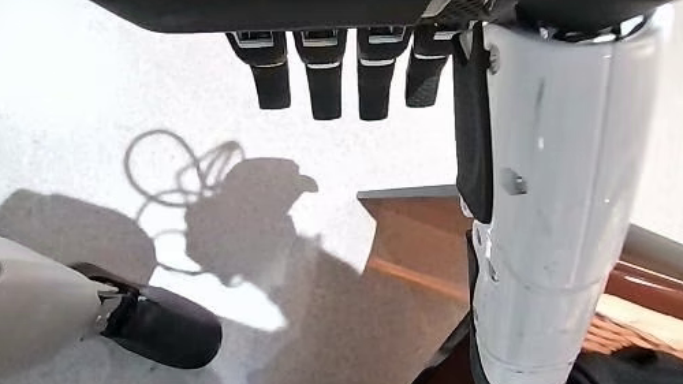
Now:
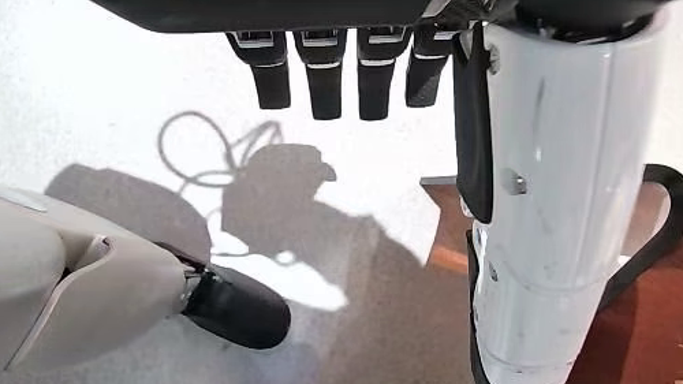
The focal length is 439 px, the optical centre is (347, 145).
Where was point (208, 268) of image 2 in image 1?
[135, 288]
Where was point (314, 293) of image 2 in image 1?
[248, 309]
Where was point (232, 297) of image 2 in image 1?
[158, 316]
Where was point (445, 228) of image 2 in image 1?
[381, 240]
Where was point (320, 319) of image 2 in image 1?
[254, 335]
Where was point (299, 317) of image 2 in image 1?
[232, 335]
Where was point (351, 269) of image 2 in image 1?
[287, 285]
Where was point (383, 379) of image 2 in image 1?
out of view
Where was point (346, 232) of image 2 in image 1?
[281, 247]
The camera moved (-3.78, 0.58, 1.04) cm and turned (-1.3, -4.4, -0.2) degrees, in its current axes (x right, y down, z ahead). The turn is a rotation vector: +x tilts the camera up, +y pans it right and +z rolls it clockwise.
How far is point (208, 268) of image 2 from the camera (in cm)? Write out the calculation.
Match in image 1: (135, 288)
Lens distortion: small
With the camera's turn undone = (135, 288) rotated by (1.3, 4.4, 0.2) degrees = (176, 272)
Disparity in x = 176 - 208 = -32 px
Pixels from centre = 176 - 347 = -171 px
Depth = (focal length * move right - pixels from centre * move ahead) / disparity = (439 * (-3.78) - (-171) * 1.04) / (-32) = (-1659.42 - (-177.84)) / (-32) = -1481.58 / (-32) = 46.3 cm
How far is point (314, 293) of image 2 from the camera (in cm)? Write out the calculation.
Match in image 1: (248, 309)
Lens distortion: small
With the camera's turn undone = (248, 309) rotated by (1.3, 4.4, 0.2) degrees = (283, 295)
Disparity in x = 283 - 314 = -31 px
Pixels from centre = 283 - 347 = -64 px
Depth = (focal length * move right - pixels from centre * move ahead) / disparity = (439 * (-3.78) - (-64) * 1.04) / (-31) = (-1659.42 - (-66.56)) / (-31) = -1592.86 / (-31) = 51.4 cm
